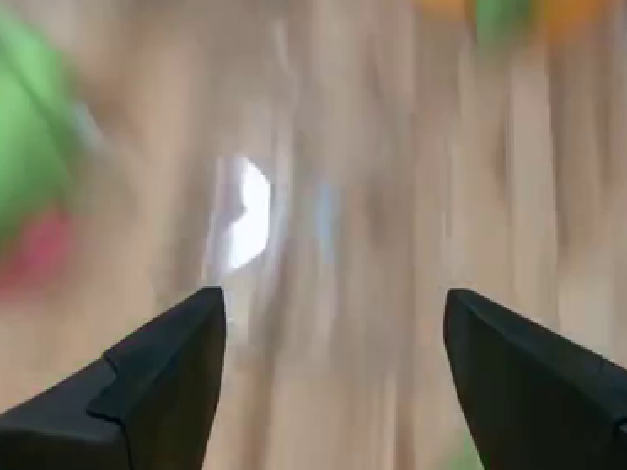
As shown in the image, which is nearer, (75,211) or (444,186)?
(75,211)

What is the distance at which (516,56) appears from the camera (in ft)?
1.58

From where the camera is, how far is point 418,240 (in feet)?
1.39

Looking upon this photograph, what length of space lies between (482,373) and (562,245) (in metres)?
0.40

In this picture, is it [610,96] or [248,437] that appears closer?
[248,437]

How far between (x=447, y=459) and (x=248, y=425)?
5.60 inches

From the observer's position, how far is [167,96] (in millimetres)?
407

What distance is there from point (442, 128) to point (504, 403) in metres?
0.39

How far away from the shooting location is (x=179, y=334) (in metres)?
0.08

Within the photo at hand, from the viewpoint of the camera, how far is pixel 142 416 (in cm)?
6.2

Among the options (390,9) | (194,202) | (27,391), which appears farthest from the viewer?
(390,9)

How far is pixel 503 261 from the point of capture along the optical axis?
0.43 metres

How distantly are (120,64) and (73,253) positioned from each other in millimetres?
148

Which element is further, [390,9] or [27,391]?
[390,9]

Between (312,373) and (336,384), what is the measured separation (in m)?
0.02

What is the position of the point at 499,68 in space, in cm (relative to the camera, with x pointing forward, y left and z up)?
(47.5, -16.1, 14.5)

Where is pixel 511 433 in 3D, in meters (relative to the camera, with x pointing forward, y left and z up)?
(0.084, -0.030, -0.030)

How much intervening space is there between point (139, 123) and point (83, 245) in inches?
3.87

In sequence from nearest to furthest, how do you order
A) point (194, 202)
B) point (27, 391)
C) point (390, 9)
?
point (27, 391) < point (194, 202) < point (390, 9)

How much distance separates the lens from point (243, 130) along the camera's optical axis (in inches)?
16.29

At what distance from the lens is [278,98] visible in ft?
1.40

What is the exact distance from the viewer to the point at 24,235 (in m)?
0.35

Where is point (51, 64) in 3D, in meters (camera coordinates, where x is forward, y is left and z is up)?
(0.382, 0.189, 0.123)
